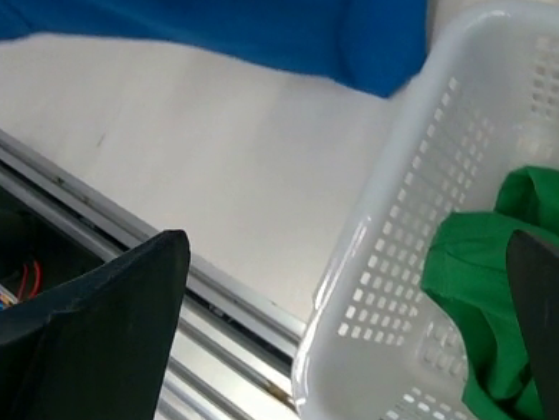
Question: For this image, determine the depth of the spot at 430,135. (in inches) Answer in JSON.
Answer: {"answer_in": 12.5}

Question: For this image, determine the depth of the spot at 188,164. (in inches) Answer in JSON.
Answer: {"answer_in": 19.8}

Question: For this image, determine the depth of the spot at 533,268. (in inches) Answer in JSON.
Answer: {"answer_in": 4.9}

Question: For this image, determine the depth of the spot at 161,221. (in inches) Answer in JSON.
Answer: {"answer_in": 19.9}

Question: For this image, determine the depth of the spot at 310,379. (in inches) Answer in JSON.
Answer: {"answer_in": 12.0}

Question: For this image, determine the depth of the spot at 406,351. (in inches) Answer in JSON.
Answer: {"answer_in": 14.9}

